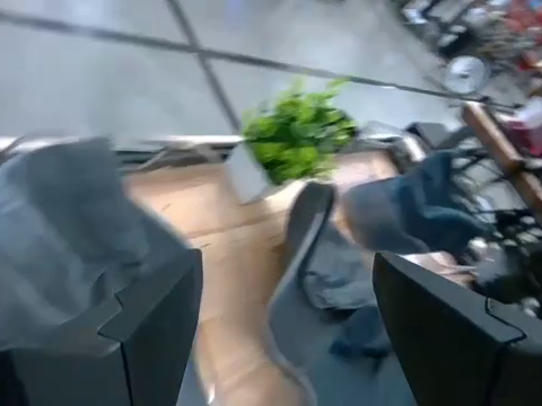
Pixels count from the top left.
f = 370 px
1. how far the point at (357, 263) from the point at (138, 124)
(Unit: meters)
It comes to 1.358 metres.
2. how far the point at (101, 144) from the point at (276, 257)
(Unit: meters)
It comes to 0.271 metres.
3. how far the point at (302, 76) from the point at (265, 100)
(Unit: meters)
It comes to 0.669 metres.
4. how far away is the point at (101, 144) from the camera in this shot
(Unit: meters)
The depth is 0.258 metres.
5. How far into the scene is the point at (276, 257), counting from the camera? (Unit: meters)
It's about 0.469 metres away.
